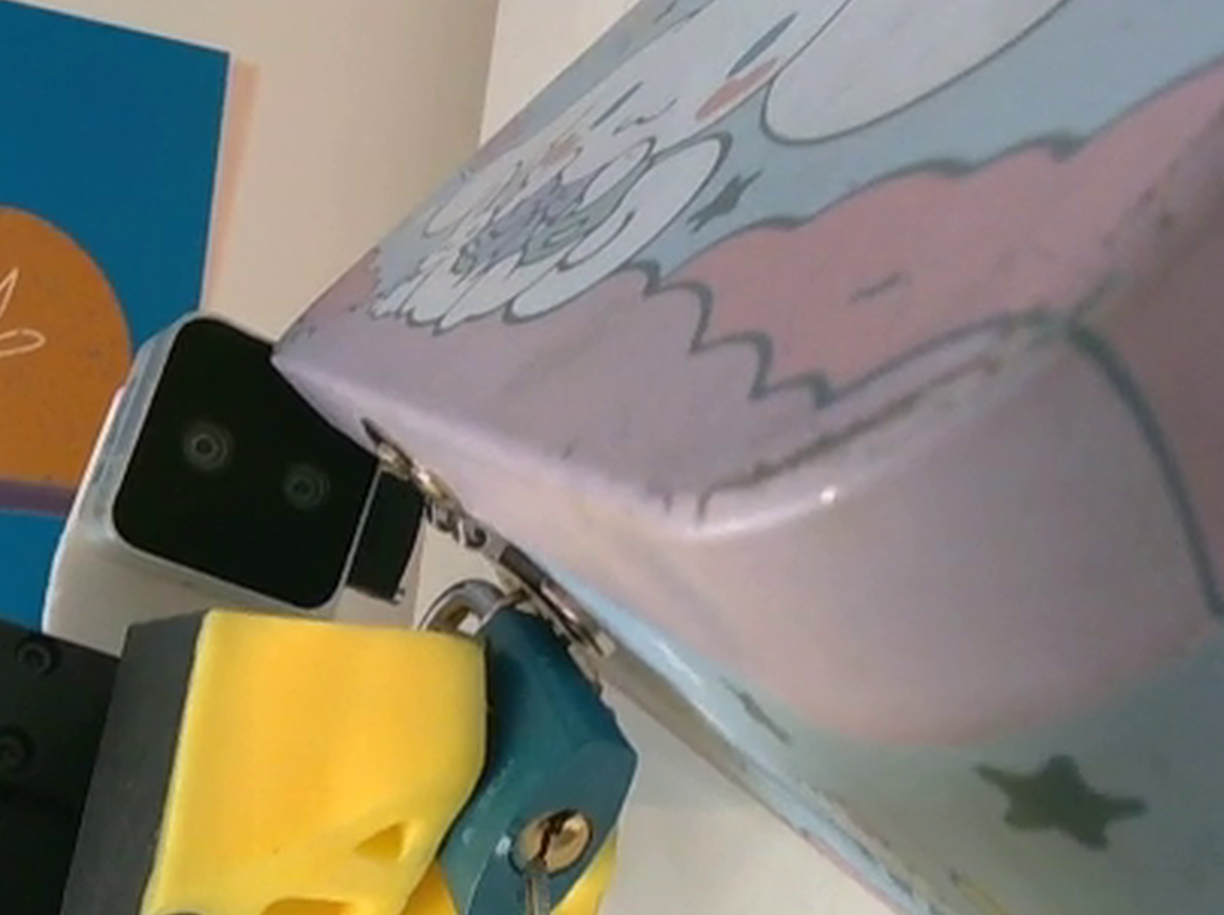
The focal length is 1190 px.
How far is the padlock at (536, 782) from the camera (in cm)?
12.1
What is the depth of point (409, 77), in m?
0.681
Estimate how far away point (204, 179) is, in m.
0.655
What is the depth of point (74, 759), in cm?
16.7
